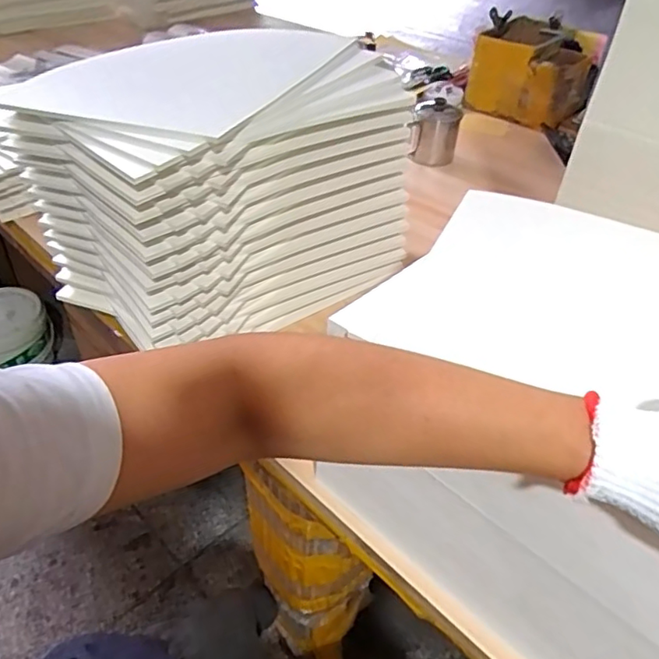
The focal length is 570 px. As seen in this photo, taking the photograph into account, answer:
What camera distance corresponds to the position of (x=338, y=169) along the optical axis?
65.4 cm

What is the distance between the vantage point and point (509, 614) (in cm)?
46.6

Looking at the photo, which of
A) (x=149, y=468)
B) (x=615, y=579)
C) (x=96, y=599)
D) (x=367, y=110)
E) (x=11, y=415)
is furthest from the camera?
(x=96, y=599)

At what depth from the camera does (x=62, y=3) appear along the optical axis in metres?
1.753

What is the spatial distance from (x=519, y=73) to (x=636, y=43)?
672 millimetres

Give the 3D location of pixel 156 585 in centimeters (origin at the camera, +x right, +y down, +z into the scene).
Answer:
(-39.9, 58.8, 131.8)

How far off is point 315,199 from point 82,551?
44.43 inches

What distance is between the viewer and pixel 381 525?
1.728ft

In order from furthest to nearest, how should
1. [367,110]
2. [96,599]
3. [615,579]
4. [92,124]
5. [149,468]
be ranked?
[96,599]
[367,110]
[92,124]
[615,579]
[149,468]

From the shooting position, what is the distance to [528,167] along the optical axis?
1155 mm

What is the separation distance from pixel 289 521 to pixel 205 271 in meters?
0.338

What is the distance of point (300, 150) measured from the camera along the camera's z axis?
0.597 meters

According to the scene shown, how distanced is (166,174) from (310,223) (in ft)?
0.724

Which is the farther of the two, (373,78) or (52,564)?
(52,564)

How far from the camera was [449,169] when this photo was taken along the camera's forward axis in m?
1.096

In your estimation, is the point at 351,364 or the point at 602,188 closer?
the point at 351,364

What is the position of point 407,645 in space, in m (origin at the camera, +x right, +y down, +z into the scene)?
(0.166, 0.675, 1.256)

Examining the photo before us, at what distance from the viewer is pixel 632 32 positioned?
1.916ft

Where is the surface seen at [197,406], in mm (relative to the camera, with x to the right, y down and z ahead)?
(-71, 41, 306)

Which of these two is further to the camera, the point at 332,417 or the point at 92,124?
the point at 92,124

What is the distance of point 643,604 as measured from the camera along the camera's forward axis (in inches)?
13.36

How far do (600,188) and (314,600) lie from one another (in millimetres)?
676

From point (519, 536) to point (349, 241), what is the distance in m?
0.436
